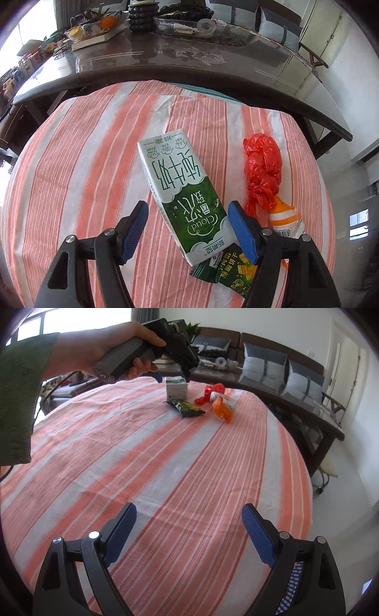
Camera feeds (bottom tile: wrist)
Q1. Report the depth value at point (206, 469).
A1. About 16.6cm

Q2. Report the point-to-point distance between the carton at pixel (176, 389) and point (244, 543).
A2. About 29.2cm

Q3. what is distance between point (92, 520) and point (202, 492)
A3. About 11.2cm

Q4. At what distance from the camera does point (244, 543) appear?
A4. About 10.3cm

